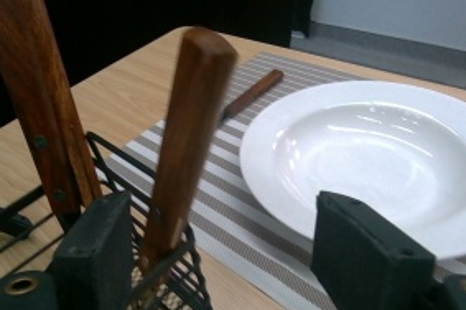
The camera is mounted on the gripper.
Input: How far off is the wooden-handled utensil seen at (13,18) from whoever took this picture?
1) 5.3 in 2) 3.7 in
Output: 1)
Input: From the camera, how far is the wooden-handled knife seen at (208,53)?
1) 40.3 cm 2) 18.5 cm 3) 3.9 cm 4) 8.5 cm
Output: 4)
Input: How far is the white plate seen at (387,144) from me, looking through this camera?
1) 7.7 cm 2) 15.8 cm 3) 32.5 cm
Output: 3)
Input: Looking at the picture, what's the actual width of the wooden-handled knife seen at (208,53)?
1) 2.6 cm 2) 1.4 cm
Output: 2)
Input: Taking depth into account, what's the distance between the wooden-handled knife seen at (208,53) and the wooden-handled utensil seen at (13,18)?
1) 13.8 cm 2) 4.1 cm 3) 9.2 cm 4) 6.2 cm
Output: 3)
